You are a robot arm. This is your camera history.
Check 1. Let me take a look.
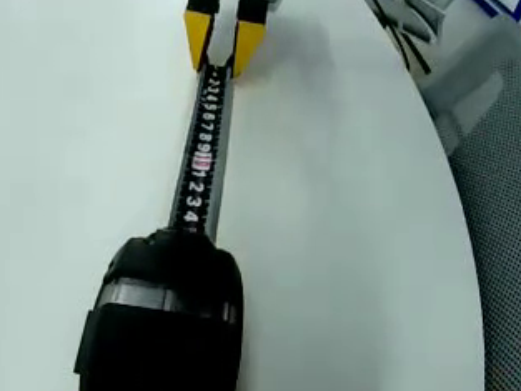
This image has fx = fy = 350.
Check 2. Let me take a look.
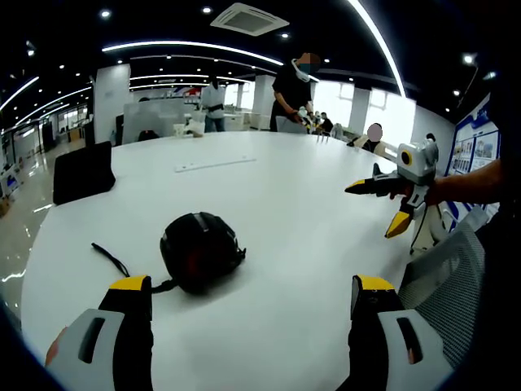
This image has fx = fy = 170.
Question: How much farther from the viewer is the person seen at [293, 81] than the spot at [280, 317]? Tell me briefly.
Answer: Around 122.5 centimeters deeper.

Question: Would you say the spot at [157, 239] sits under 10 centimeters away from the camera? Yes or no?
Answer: No.

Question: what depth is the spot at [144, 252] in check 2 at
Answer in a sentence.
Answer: The depth is 22.7 centimeters.

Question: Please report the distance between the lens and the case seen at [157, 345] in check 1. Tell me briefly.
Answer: 7.6 centimeters.

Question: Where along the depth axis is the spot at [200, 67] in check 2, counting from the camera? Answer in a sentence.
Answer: It's 461.6 centimeters away.

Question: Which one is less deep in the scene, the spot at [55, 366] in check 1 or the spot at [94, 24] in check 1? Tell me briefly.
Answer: The spot at [55, 366] in check 1, it seems.

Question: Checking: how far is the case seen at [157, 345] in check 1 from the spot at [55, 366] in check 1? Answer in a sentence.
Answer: I get 11.3 centimeters.

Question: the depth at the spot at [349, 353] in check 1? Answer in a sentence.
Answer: It's roughly 19.2 centimeters from the lens.

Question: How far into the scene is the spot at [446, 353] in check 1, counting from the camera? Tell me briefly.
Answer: Roughly 21.2 centimeters from the viewpoint.

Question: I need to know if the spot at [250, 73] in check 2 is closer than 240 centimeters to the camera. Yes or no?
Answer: No.

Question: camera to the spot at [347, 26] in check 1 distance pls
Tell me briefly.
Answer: Maybe 43.8 centimeters.

